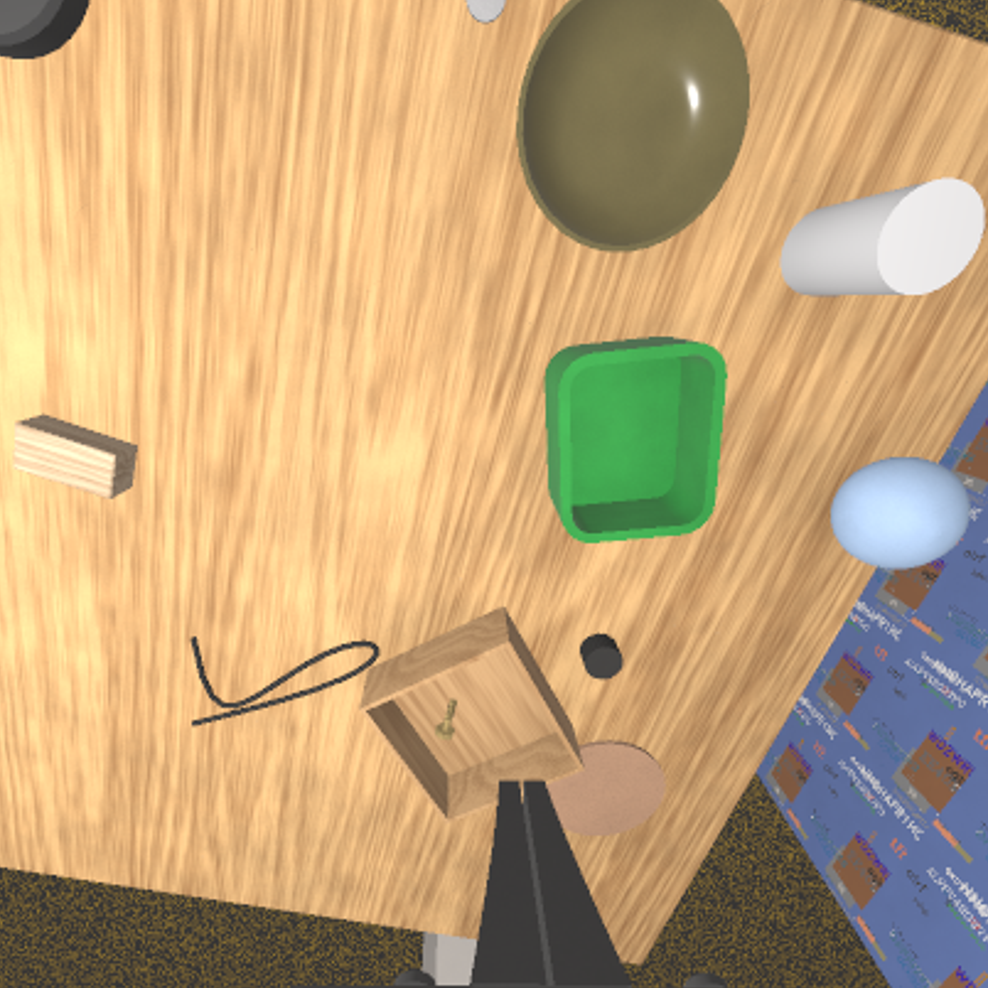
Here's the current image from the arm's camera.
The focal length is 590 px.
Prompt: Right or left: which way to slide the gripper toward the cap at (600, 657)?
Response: Right

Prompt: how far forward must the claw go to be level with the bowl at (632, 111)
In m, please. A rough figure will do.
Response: 0.27 meters

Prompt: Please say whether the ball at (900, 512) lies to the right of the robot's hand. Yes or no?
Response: Yes

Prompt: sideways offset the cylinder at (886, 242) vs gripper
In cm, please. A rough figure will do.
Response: Right by 16 centimeters

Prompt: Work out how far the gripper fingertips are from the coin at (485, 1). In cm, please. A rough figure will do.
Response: 35 centimeters

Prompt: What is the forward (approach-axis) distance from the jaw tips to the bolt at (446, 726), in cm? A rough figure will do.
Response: 26 centimeters

